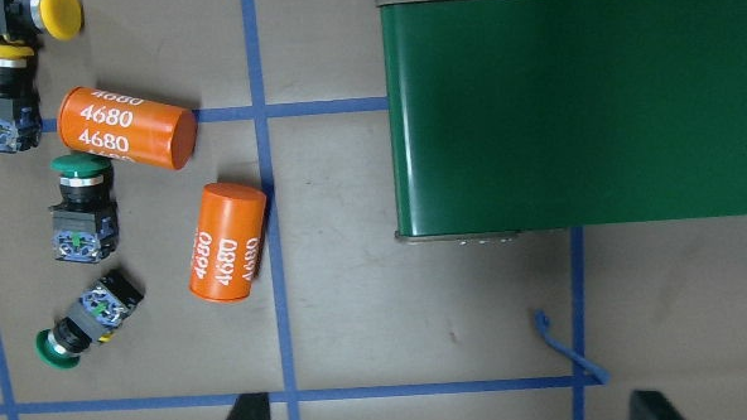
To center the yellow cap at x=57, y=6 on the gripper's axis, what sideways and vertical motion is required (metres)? left by 0.256 / up by 0.158
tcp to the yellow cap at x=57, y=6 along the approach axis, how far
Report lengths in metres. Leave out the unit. 0.263
